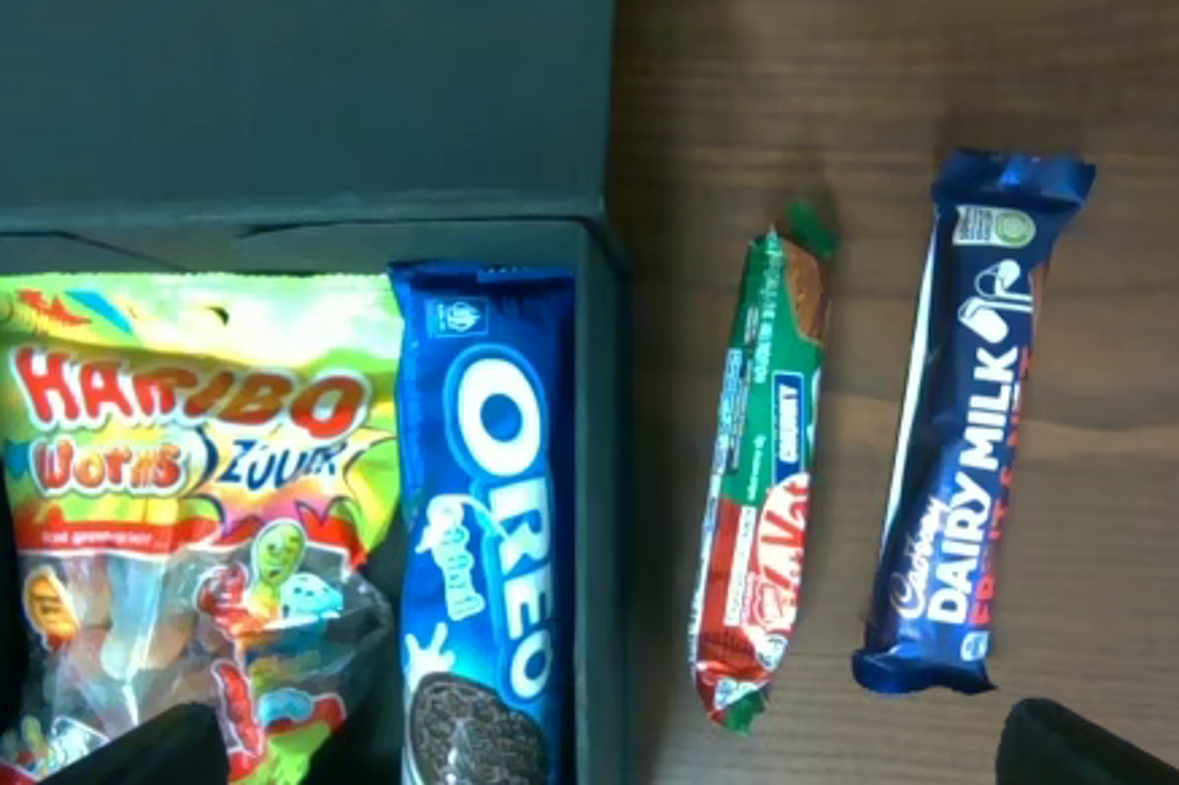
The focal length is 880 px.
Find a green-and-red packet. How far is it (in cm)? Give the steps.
Pixel: (767, 403)
Endpoints: (728, 728), (799, 206)
Size in the image = sqrt((799 - 728)^2 + (728 - 206)^2) = 527 px
Real size: about 13.8 cm
Depth = focal length * real size / size in the image = 880 * 13.8 / 527 = 23.0 cm
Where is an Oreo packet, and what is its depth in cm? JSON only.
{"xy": [486, 360], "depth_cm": 22.5}
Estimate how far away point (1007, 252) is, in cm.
22.2
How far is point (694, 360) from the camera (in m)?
0.258
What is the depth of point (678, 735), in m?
0.264
